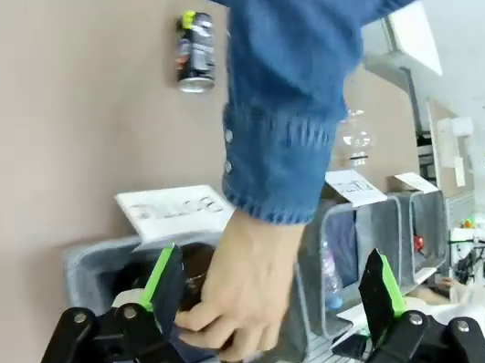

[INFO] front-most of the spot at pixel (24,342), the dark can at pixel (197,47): The spot at pixel (24,342)
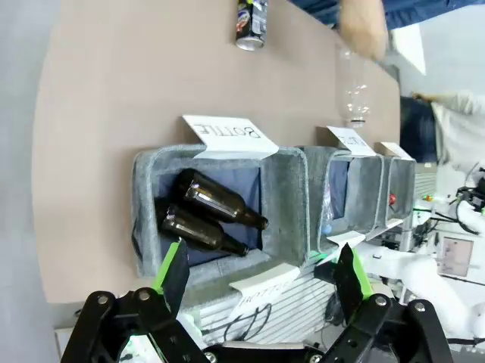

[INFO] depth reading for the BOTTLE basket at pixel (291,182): 48 centimetres
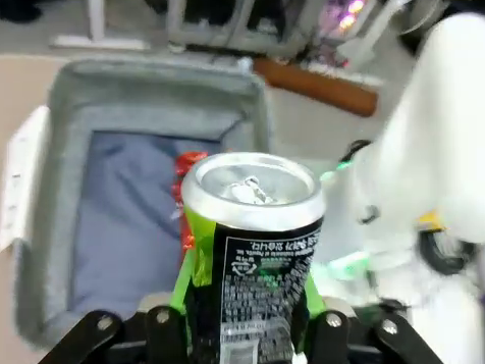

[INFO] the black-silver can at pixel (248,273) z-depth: 11 centimetres
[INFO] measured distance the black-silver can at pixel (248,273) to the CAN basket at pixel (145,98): 34 centimetres
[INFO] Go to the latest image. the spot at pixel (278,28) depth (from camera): 135 centimetres
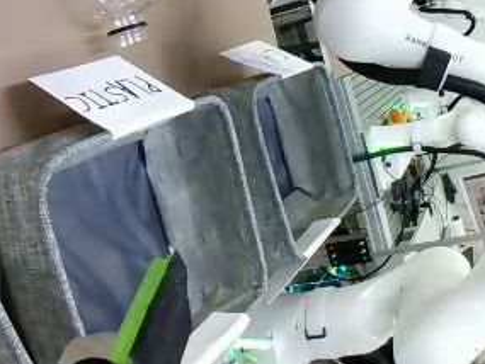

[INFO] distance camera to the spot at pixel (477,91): 56 centimetres
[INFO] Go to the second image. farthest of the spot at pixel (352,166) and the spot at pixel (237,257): The spot at pixel (352,166)
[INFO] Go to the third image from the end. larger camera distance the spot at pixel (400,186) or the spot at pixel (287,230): The spot at pixel (400,186)
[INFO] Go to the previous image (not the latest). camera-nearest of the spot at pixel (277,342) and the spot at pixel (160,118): The spot at pixel (277,342)
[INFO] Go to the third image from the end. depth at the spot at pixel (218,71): 46 centimetres
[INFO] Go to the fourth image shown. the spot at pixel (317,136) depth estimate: 92 centimetres
